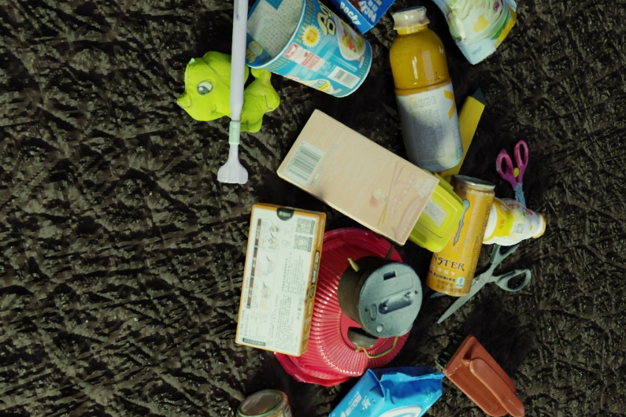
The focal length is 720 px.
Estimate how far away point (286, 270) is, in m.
0.754
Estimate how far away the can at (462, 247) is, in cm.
90.7
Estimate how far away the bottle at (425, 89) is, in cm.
84.3
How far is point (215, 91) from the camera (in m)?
0.708
